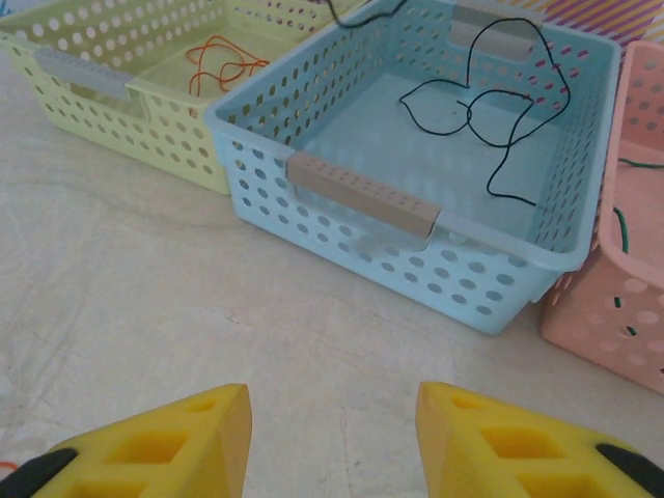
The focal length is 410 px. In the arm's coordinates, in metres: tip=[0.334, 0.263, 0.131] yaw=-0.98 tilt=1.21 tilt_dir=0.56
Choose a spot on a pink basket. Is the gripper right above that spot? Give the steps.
Pink basket: pixel (623, 301)
Spot straight below the gripper: below the picture
Offset right in the picture ≈ 0.139 m
Offset up in the picture ≈ 0.073 m
Picture right, in the arm's axes = (cos(yaw), sin(yaw)) = (cos(-0.98), sin(-0.98)) = (0.557, -0.830)
Picture up, in the arm's axes = (-sin(yaw), cos(yaw)) = (0.830, 0.557)
Move = offset right × picture right + offset up × picture up = 0.139 × (0.557, -0.830) + 0.073 × (0.830, 0.557) = (0.138, -0.075) m
Target = tip + move = (0.334, 0.263) + (0.138, -0.075) = (0.472, 0.188) m
Length of the move = √(0.138² + (-0.075)²) = 0.157 m
Lined up (within 0.02 m)? 0.157 ≥ 0.02, so no
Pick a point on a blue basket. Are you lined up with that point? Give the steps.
Blue basket: pixel (249, 135)
Spot straight below the gripper: below the picture
Offset right in the picture ≈ -0.041 m
Offset up in the picture ≈ 0.155 m
Picture right, in the arm's axes = (cos(yaw), sin(yaw)) = (cos(-0.98), sin(-0.98)) = (0.557, -0.830)
Picture up, in the arm's axes = (-sin(yaw), cos(yaw)) = (0.830, 0.557)
Move = offset right × picture right + offset up × picture up = -0.041 × (0.557, -0.830) + 0.155 × (0.830, 0.557) = (0.106, 0.120) m
Target = tip + move = (0.334, 0.263) + (0.106, 0.120) = (0.440, 0.383) m
Length of the move = √(0.106² + 0.120²) = 0.160 m
Lined up (within 0.02 m)? 0.160 ≥ 0.02, so no
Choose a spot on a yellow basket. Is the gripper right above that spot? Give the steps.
Yellow basket: pixel (92, 73)
Spot straight below the gripper: below the picture
Offset right in the picture ≈ -0.148 m
Offset up in the picture ≈ 0.219 m
Picture right, in the arm's axes = (cos(yaw), sin(yaw)) = (cos(-0.98), sin(-0.98)) = (0.557, -0.830)
Picture up, in the arm's axes = (-sin(yaw), cos(yaw)) = (0.830, 0.557)
Move = offset right × picture right + offset up × picture up = -0.148 × (0.557, -0.830) + 0.219 × (0.830, 0.557) = (0.099, 0.245) m
Target = tip + move = (0.334, 0.263) + (0.099, 0.245) = (0.433, 0.508) m
Length of the move = √(0.099² + 0.245²) = 0.264 m
Lined up (within 0.02 m)? 0.264 ≥ 0.02, so no
